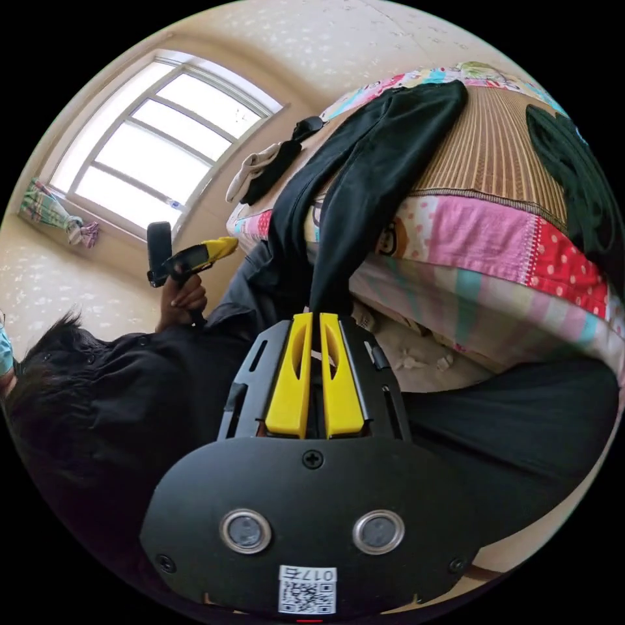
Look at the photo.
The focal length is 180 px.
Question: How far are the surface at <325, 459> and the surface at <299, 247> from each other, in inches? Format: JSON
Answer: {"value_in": 14.8}

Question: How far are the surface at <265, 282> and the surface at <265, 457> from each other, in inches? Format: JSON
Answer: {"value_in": 15.3}

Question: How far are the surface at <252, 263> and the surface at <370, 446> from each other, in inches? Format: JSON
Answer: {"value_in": 19.5}

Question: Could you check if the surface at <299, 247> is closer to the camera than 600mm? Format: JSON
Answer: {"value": true}

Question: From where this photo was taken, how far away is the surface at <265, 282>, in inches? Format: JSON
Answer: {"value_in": 15.8}

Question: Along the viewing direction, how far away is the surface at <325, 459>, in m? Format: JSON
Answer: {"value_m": 0.045}

